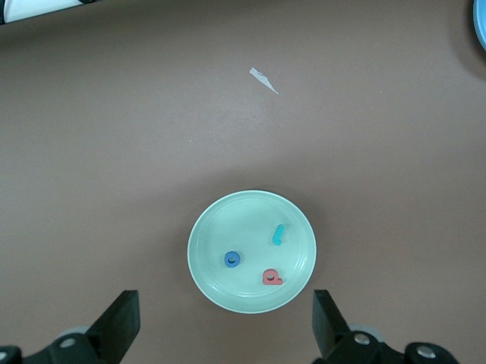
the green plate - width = 19.6 centimeters.
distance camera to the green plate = 46.6 centimeters.
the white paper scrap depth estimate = 44.6 centimeters.
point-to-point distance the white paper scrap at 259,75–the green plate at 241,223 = 23.0 centimeters.
